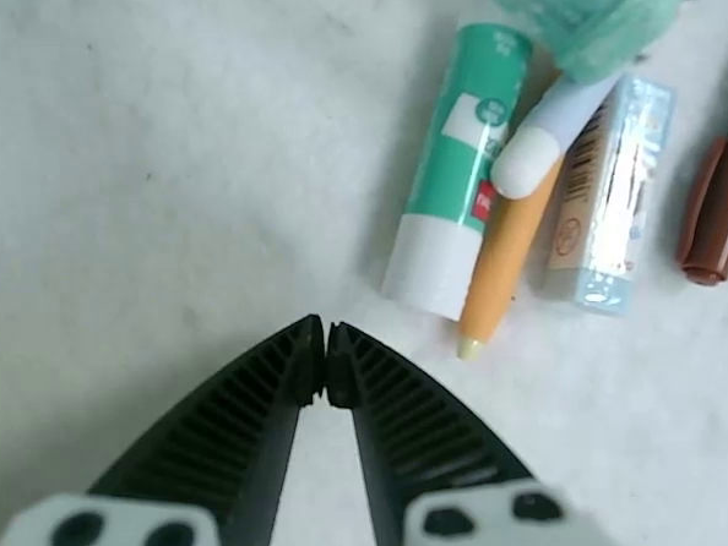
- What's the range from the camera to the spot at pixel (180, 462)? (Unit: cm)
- 9.0 centimeters
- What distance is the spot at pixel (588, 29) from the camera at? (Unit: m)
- 0.119 meters
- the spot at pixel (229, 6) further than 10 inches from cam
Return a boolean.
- false
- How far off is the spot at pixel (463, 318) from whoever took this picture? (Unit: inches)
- 5.4 inches
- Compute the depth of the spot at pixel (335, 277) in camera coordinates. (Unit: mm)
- 141 millimeters
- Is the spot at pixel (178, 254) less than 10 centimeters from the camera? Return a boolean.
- false
